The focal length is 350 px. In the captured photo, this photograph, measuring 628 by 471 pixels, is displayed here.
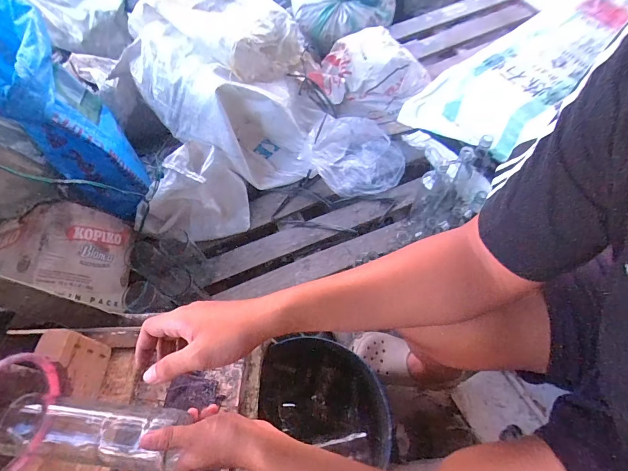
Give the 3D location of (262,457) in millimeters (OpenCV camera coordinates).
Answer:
(-54, 235, 365)

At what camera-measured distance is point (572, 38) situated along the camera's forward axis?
855 millimetres

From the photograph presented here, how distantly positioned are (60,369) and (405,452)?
0.789 metres

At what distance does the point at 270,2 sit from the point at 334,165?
525 mm

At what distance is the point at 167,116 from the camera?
1170mm

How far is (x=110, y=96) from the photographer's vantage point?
114.9cm

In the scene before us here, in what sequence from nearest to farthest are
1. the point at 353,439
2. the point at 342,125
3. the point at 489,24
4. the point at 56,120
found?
the point at 353,439 → the point at 56,120 → the point at 342,125 → the point at 489,24

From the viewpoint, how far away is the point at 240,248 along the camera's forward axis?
1037mm

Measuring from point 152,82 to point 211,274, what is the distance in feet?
2.246

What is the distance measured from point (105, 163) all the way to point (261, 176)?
0.434 m

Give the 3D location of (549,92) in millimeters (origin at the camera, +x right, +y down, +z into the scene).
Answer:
(549, -333, 806)

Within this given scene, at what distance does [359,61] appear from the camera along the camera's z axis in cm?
112.3

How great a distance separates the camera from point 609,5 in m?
0.852

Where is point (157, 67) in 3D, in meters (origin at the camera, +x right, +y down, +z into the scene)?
(-0.502, -0.538, 1.105)

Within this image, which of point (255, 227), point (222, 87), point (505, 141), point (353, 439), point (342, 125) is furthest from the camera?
point (342, 125)

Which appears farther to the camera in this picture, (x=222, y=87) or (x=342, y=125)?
(x=342, y=125)

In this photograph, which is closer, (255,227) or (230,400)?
(230,400)

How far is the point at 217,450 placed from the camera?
370 mm

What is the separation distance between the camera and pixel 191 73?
1.012 meters

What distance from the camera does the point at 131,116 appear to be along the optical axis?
1231 mm

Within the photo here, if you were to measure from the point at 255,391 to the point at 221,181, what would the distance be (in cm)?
65.0

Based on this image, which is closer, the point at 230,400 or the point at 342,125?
the point at 230,400

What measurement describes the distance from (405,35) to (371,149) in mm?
605
